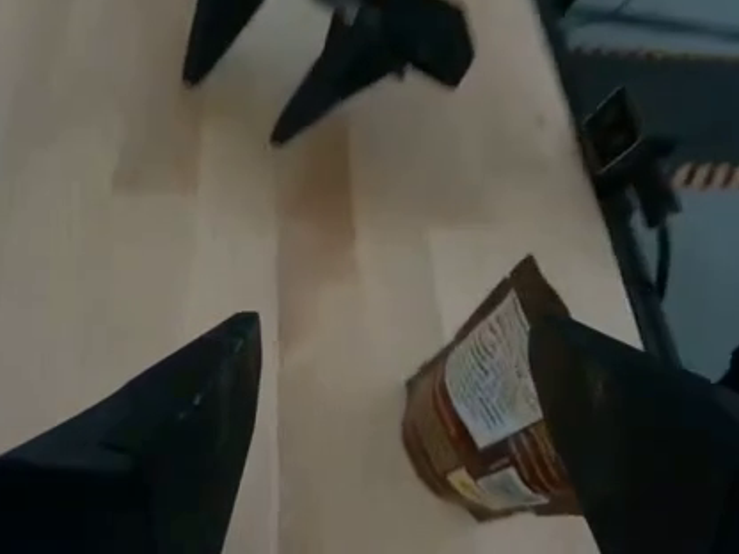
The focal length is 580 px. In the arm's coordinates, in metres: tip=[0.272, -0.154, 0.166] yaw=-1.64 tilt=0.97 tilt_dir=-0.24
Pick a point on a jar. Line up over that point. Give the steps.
Jar: at (492, 403)
Going straight down, the gripper lands at: (279, 492)
Gap right in the image ~ 0.066 m
Gap up in the image ~ 0.022 m
Image right, in the arm's axes = (cos(yaw), sin(yaw)) = (cos(-1.64), sin(-1.64)) = (-0.069, -0.998)
Image up, in the arm's axes = (-sin(yaw), cos(yaw)) = (0.998, -0.069)
Move = gap right * image right + gap up * image up = 0.066 * (-0.069, -0.998) + 0.022 * (0.998, -0.069) = (0.017, -0.067) m
Goal = tip + move = (0.272, -0.154) + (0.017, -0.067) = (0.289, -0.221) m
Length of the move = sqrt(0.017**2 + (-0.067)**2) = 0.069 m
Lined up before moving (within 0.02 m)? 0.069 >= 0.02, so no
